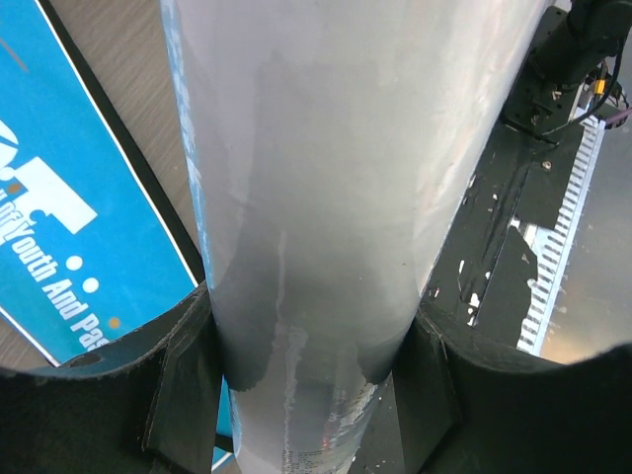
1. For this image, determine the depth of the spot at pixel x=316, y=381. (Unit: cm) Roughly is fine.
10 cm
2. What's the distance to the spot at pixel x=93, y=138 from the camera position? (Unit: cm) Roughly is fine.
35 cm
3. In this image, which is closer: the spot at pixel x=237, y=174 or the spot at pixel x=549, y=96?
the spot at pixel x=237, y=174
4. Estimate how far from the lens the spot at pixel x=190, y=209 is. (Unit: cm) Roughly is fine.
36 cm
5. For this image, determine the depth of the spot at pixel x=588, y=166. (Unit: cm) Roughly is fine.
43 cm
6. Where along the depth axis is the spot at pixel x=64, y=77, counting from the camera? (Unit: cm) Roughly is fine.
36 cm
7. The spot at pixel x=93, y=138 to the spot at pixel x=316, y=381, how far? (Unit: cm) Roughly is fine.
35 cm
